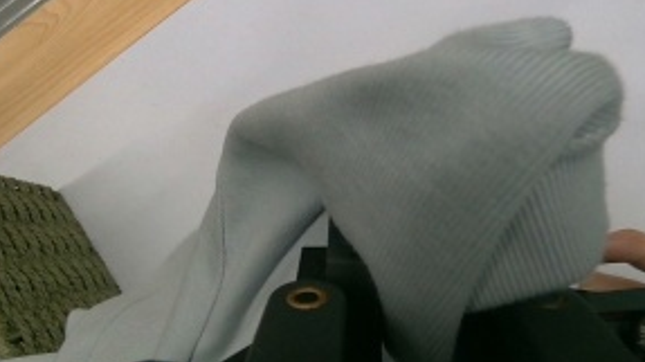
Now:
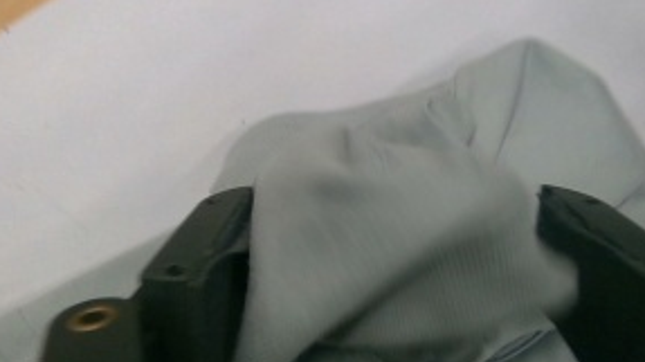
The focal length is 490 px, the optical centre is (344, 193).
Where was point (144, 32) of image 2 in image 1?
[305, 1]
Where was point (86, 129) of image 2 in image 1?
[263, 82]
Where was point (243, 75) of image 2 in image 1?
[383, 45]
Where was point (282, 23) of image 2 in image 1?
[416, 0]
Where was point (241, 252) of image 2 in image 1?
on the gripper
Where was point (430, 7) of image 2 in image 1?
out of view
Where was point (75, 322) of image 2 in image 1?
on the gripper
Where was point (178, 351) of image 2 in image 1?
on the gripper
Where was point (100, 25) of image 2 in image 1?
out of view
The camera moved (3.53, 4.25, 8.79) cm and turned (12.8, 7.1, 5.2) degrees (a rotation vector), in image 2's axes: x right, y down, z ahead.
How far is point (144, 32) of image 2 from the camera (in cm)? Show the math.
Same point in image 1: (305, 1)
Lens distortion: small
With the camera's turn undone = (305, 1) rotated by (-12.8, -7.1, -5.2) degrees = (235, 123)
Shift in x = 235 − 144 = 91 px
Pixels from centre = 235 − 344 = -109 px
Depth = (focal length × move right − pixels from centre × move ahead) / shift = (490 × 3.53 − (-109) × 8.79) / 91 = (1729.7 − (-958.11)) / 91 = 2687.81 / 91 = 29.5 cm
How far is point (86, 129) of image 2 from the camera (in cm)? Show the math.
Same point in image 1: (263, 82)
Lens distortion: small
With the camera's turn undone = (263, 82) rotated by (-12.8, -7.1, -5.2) degrees = (197, 202)
Shift in x = 197 − 86 = 111 px
Pixels from centre = 197 − 344 = -147 px
Depth = (focal length × move right − pixels from centre × move ahead) / shift = (490 × 3.53 − (-147) × 8.79) / 111 = (1729.7 − (-1292.13)) / 111 = 3021.83 / 111 = 27.2 cm
